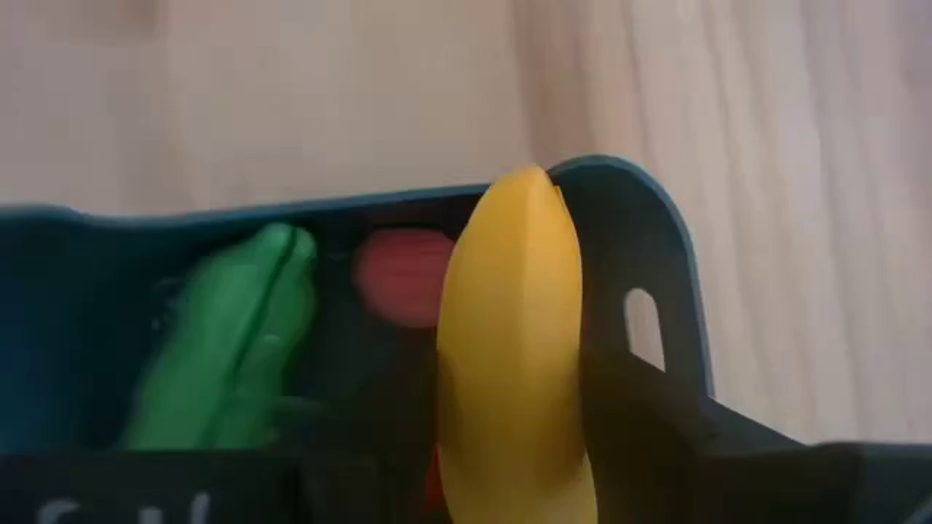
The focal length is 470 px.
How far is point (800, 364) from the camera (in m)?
0.203
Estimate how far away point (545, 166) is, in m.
0.170
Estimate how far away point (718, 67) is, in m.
0.196
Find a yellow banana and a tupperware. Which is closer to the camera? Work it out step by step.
Yellow banana: pixel (508, 350), depth ≈ 8.9 cm
Tupperware: pixel (640, 232), depth ≈ 12.7 cm
Depths: 8.9 < 12.7
Closer: yellow banana
